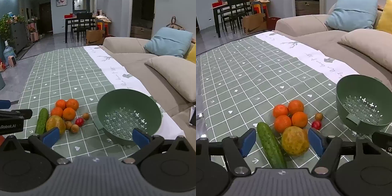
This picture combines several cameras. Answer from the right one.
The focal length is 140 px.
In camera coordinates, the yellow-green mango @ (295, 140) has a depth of 0.272 m.
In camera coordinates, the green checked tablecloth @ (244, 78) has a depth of 0.534 m.
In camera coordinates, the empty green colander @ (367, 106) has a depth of 0.412 m.
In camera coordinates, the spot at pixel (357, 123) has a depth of 0.269 m.
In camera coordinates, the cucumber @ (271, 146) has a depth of 0.286 m.
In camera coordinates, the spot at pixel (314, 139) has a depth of 0.121 m.
